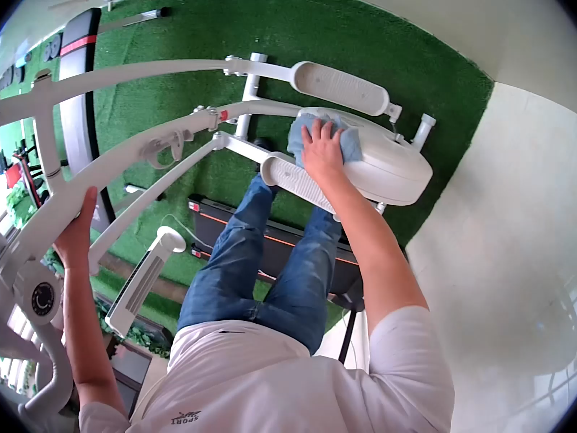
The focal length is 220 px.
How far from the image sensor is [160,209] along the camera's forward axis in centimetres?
134.7

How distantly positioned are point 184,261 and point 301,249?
136.7 centimetres

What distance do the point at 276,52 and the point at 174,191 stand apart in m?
0.98

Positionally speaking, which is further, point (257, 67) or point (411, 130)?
point (411, 130)

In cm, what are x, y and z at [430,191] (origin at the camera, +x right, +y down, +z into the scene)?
(79.2, -13.8, 105.3)

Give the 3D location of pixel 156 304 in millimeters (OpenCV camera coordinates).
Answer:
(-1160, 776, 1586)

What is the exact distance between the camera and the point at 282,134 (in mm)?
975

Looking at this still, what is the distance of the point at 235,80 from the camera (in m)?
0.83

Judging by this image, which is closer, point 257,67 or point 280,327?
point 280,327

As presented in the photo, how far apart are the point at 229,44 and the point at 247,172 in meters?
0.65

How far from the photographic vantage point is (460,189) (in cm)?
89.2

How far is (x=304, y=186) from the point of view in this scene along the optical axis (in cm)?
76.7

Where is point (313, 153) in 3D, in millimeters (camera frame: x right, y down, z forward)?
(60, -150, 518)

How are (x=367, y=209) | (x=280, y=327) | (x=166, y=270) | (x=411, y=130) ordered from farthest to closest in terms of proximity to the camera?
(x=166, y=270)
(x=411, y=130)
(x=280, y=327)
(x=367, y=209)

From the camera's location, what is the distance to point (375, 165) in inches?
19.45

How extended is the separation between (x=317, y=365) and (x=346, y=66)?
98.9 cm

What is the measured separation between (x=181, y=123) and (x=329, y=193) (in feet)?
1.22

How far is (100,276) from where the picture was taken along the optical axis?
5.060 feet

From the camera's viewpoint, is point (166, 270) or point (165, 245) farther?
point (166, 270)

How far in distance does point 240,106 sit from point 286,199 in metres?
0.60

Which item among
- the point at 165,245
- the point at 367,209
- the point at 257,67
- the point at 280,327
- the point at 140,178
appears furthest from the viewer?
the point at 165,245

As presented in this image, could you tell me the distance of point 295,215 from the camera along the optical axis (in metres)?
1.24

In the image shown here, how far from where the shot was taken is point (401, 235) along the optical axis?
1285 millimetres
